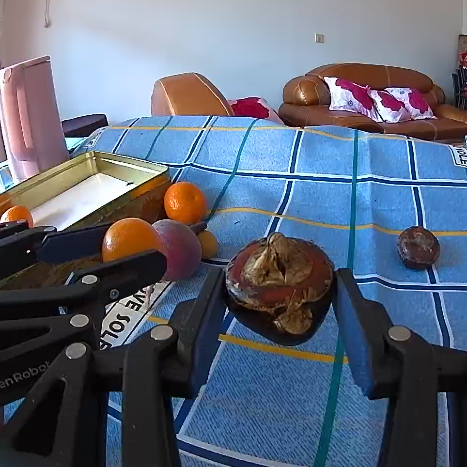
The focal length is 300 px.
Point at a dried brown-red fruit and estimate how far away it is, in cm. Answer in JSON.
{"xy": [278, 279], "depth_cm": 10.2}
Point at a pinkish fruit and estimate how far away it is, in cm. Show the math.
Location: (181, 244)
Opposite edges: (174, 220), (185, 278)
Size in the image = √((185 − 174)² + (278 − 220)²) = 59 px
Real size ≈ 4.6 cm
Depth = focal length × real size / size in the image = 300 × 4.6 / 59 = 23.4 cm
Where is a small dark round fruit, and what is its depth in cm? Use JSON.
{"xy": [418, 244], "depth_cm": 24.1}
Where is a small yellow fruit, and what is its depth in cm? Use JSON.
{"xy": [208, 240], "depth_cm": 25.6}
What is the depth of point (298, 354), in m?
0.172
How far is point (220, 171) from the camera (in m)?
0.398
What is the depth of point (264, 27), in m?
2.413
